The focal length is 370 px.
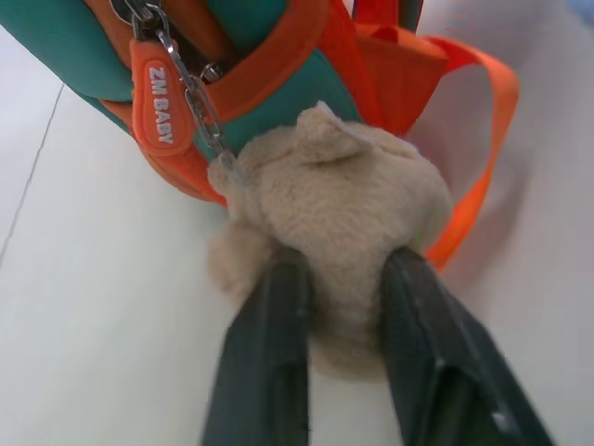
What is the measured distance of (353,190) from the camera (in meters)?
0.08

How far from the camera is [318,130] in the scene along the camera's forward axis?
83mm

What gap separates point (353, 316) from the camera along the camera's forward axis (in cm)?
8.1

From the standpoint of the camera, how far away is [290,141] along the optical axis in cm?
9.3

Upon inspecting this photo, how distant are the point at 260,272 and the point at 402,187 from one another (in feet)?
0.13

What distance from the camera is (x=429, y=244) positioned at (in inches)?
3.91

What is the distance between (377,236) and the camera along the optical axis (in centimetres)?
8.0

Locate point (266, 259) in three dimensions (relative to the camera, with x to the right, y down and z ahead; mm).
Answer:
(-7, 9, 90)

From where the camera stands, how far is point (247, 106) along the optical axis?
3.89 inches

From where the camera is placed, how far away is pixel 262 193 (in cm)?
9.2

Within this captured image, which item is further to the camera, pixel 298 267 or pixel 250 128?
pixel 250 128

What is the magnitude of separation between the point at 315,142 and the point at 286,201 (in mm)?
15

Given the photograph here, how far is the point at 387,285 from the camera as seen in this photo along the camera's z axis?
2.94 inches

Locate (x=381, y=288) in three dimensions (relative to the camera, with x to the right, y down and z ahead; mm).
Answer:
(18, 14, 79)

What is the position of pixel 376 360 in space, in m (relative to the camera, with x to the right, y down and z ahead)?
(0.019, 0.032, 0.086)

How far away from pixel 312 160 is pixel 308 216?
14 mm

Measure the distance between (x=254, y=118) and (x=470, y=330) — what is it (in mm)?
77

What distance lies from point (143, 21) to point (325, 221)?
62 mm
